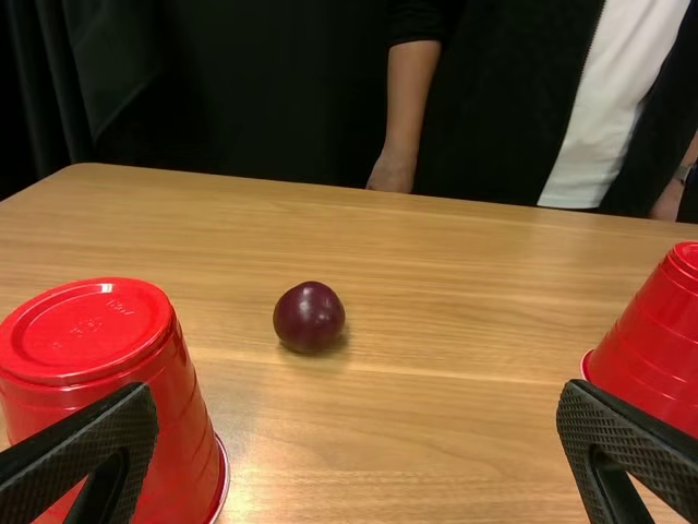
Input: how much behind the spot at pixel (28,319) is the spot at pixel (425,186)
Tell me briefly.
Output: The spot at pixel (425,186) sits 56.3 cm further back.
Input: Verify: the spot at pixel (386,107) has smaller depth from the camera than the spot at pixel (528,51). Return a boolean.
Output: False
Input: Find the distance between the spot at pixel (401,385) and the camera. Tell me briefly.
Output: About 30.3 cm from the camera.
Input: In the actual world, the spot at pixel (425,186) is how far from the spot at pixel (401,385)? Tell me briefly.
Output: Around 48.4 cm.
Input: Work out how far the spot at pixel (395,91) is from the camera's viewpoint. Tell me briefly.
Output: That's 67.8 cm.
